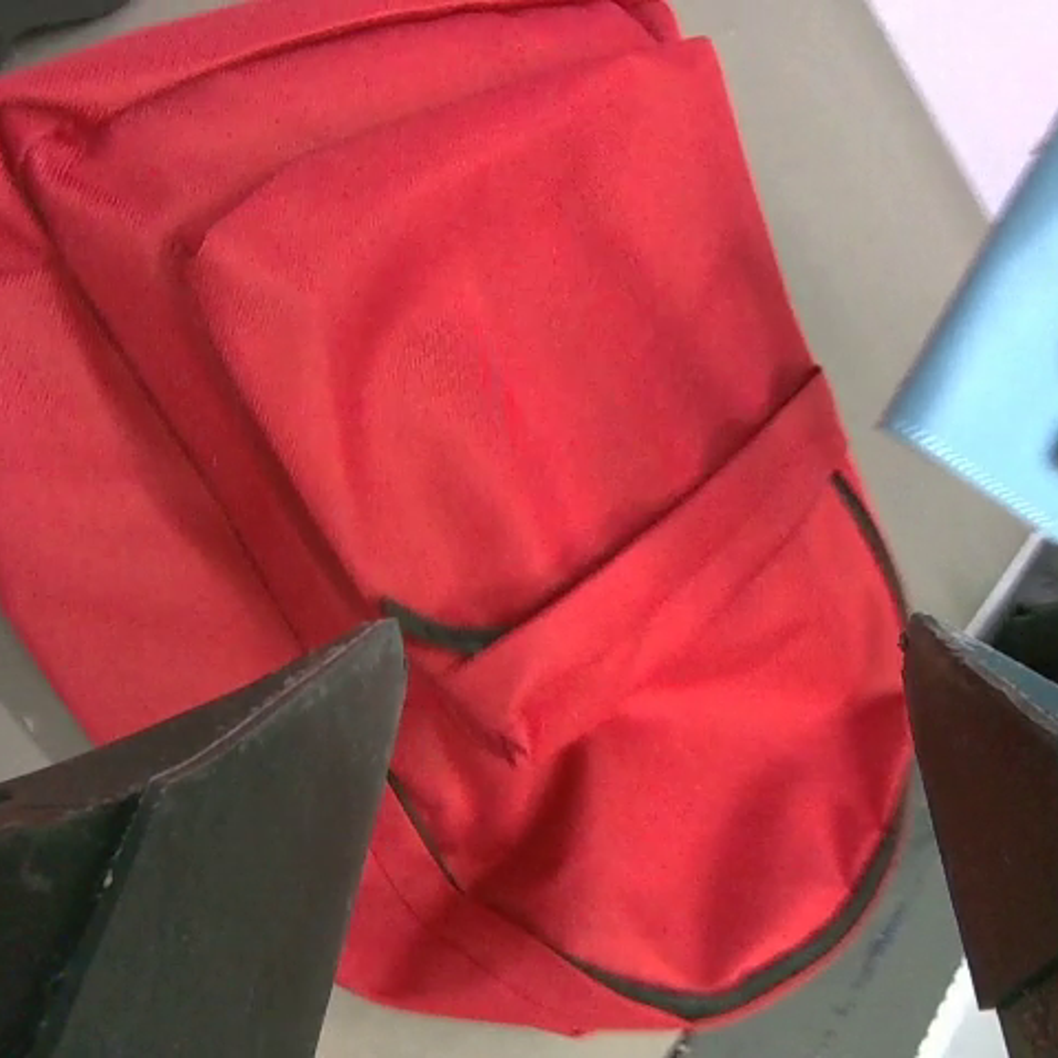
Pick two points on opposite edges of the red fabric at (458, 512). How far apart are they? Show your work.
Physical size ≈ 30.3 cm
Edges: (33, 651), (827, 392)
Apparent size = √((827 − 33)² + (651 − 392)²) = 835 px
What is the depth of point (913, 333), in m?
0.573
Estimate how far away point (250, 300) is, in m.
0.217
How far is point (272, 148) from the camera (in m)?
0.235
